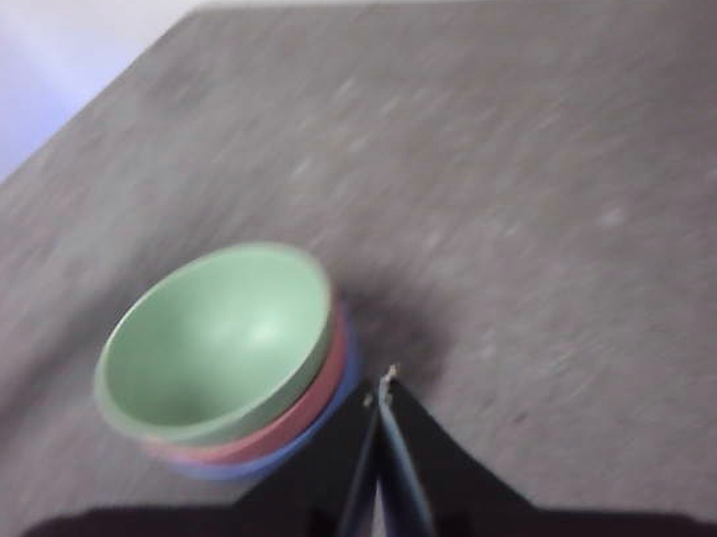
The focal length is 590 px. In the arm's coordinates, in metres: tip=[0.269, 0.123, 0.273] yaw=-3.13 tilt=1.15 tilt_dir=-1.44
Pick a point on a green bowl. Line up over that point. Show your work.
Green bowl: pixel (214, 352)
Where the gripper would land: below the image
Offset right in the image: about -0.176 m
Offset up in the image: about 0.190 m
Image right, in the arm's axes = (cos(yaw), sin(yaw)) = (cos(-3.13), sin(-3.13)) = (-1.000, -0.012)
Image up, in the arm's axes = (-sin(yaw), cos(yaw)) = (0.012, -1.000)
Move = offset right * image right + offset up * image up = -0.176 * (-1.000, -0.012) + 0.190 * (0.012, -1.000) = (0.178, -0.188) m
New position = tip + move = (0.269, 0.123) + (0.178, -0.188) = (0.447, -0.065) m
Length of the move = sqrt(0.178^2 + (-0.188)^2) = 0.259 m
Lined up already (within 0.02 m)? 0.259 >= 0.02, so no
